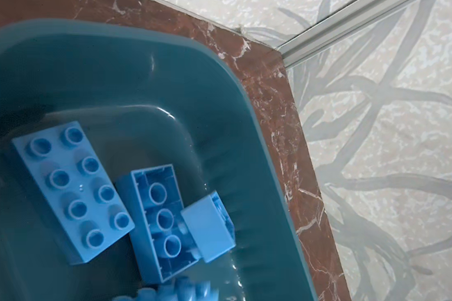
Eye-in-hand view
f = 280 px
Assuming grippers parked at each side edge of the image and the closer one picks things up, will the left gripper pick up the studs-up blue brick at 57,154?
yes
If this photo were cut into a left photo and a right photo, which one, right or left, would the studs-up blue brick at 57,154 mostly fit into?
left
